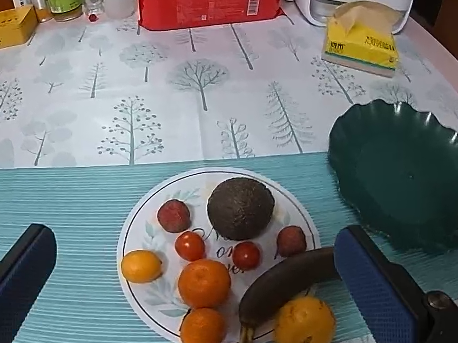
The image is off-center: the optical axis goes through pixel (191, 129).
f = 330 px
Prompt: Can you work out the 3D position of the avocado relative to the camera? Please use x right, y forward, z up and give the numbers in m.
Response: [0.043, 0.290, -0.062]

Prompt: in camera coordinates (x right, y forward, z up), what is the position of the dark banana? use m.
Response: [0.103, 0.262, -0.118]

